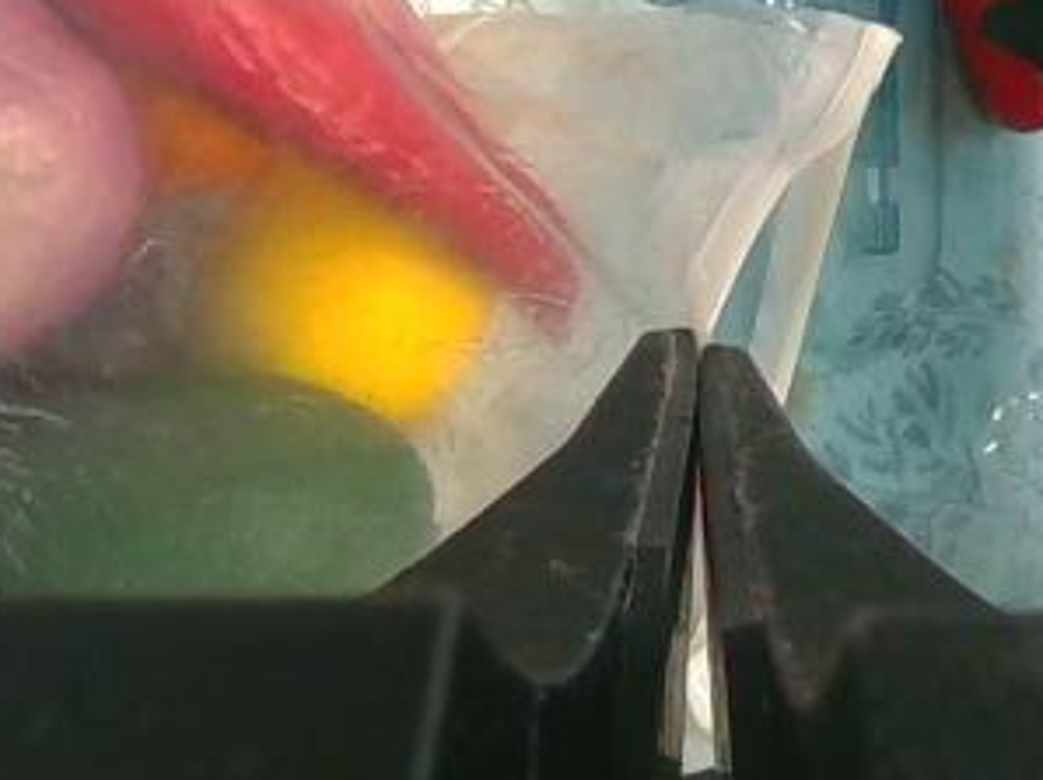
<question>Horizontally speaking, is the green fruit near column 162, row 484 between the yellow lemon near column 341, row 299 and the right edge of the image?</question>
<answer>No.</answer>
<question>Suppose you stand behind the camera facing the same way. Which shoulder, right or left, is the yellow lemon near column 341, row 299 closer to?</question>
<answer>Left.</answer>
